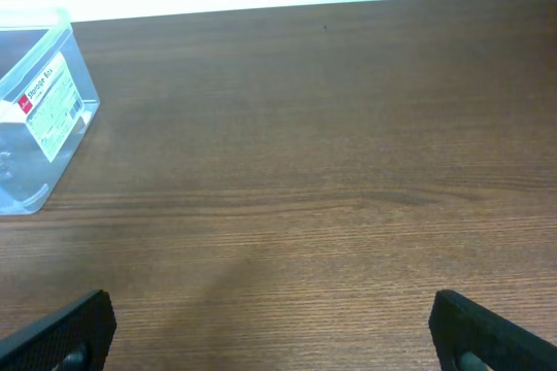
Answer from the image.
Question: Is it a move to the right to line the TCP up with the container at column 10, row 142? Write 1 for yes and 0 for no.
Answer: 0

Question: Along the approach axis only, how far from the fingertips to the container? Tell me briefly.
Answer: Around 15.7 cm to go.

